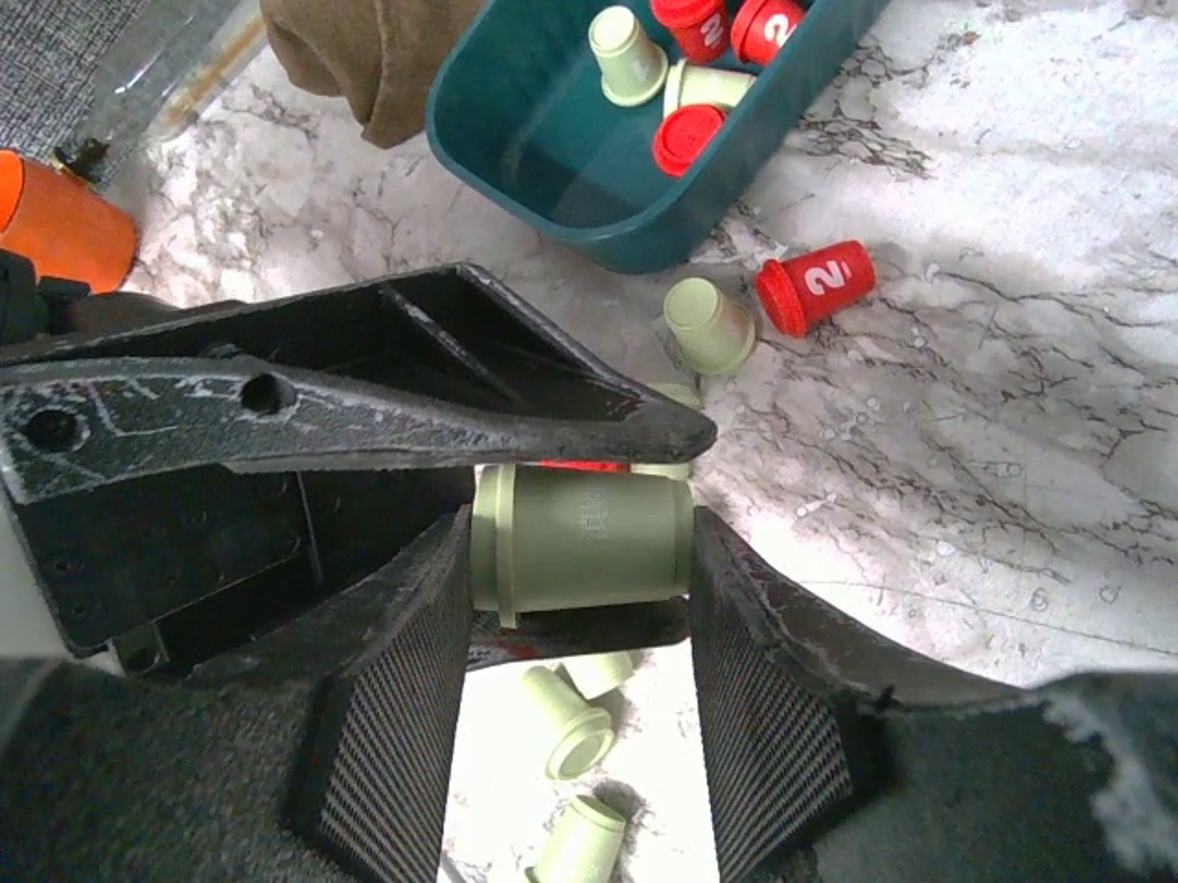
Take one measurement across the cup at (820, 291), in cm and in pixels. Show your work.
Real span ≈ 2.7 cm
Edge pixels: (803, 256), (832, 313)
Span in pixels = √((832 - 803)² + (313 - 256)²) = 64 px
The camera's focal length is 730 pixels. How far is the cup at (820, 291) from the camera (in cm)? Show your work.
Depth = focal length × real span / span in pixels = 730 × 2.7 / 64 = 30.8 cm
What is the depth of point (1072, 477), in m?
0.272
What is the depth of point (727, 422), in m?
0.331
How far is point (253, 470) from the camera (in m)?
0.131
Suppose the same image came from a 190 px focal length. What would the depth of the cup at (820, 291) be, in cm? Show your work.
Depth = focal length × real span / span in pixels = 190 × 2.7 / 64 = 8.0 cm
